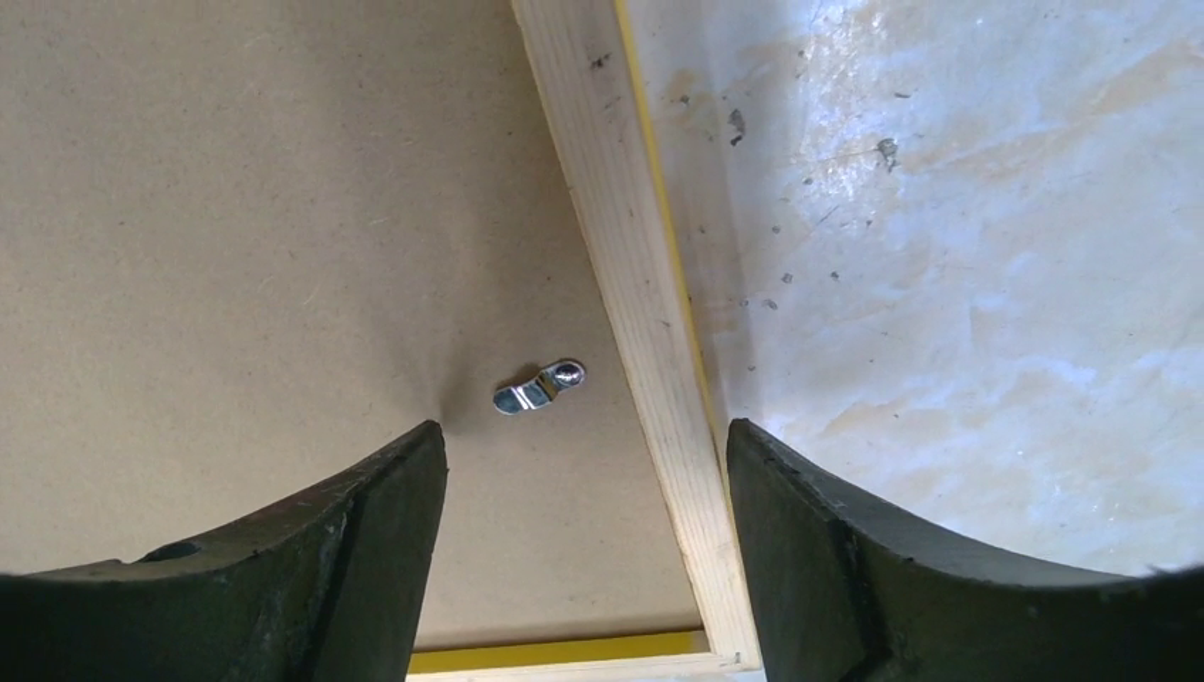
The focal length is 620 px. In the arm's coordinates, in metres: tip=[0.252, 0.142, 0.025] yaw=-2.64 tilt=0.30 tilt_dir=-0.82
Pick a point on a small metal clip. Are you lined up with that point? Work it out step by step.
Small metal clip: at (524, 397)
Spot straight below the gripper: (589, 404)
Offset right in the image ≈ -0.016 m
Offset up in the image ≈ 0.002 m
Image right, in the arm's axes = (cos(yaw), sin(yaw)) = (cos(-2.64), sin(-2.64)) = (-0.877, -0.481)
Image up, in the arm's axes = (-sin(yaw), cos(yaw)) = (0.481, -0.877)
Move = offset right · image right + offset up · image up = -0.016 · (-0.877, -0.481) + 0.002 · (0.481, -0.877) = (0.015, 0.006) m
New position = tip + move = (0.252, 0.142) + (0.015, 0.006) = (0.267, 0.148) m
Distance to move = √(0.015² + 0.006²) = 0.016 m
Lined up (within 0.02 m)? 0.016 < 0.02, so yes
